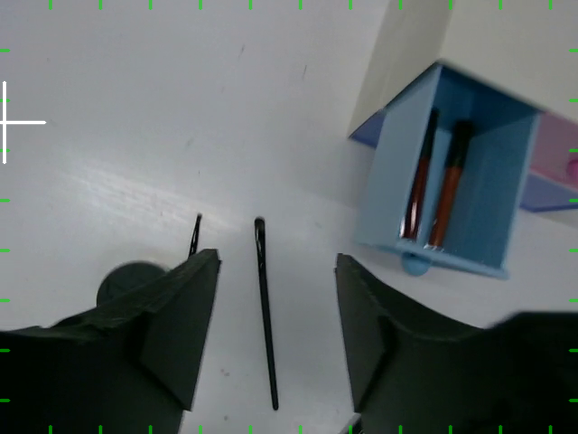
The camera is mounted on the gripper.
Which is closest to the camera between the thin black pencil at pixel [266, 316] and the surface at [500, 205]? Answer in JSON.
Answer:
{"result": "surface at [500, 205]"}
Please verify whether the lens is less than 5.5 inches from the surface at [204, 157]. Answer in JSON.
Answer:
{"result": false}
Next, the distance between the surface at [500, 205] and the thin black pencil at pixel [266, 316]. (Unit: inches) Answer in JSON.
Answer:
{"result_in": 8.2}
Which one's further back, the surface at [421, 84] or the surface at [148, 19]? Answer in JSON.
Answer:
{"result": "surface at [148, 19]"}
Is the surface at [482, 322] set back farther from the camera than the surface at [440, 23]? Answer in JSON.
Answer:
{"result": true}
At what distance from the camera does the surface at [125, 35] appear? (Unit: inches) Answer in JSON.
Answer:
{"result_in": 12.7}
